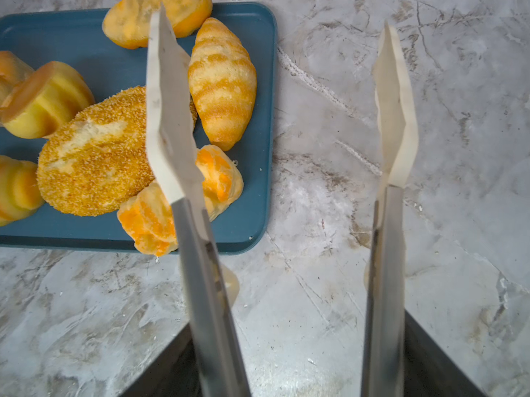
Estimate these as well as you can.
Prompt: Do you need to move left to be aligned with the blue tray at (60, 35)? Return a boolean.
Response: True

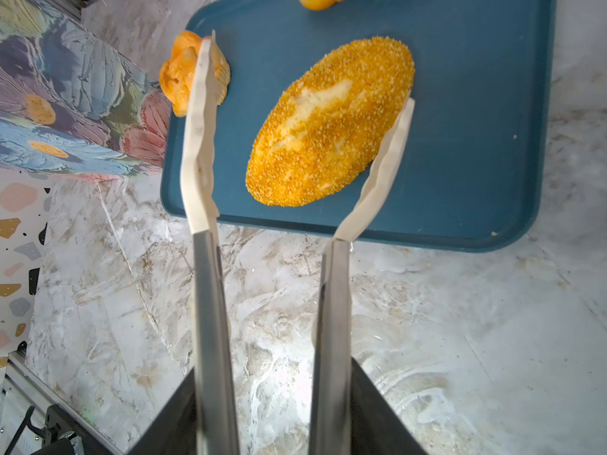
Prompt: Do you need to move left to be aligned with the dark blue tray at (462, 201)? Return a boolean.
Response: False

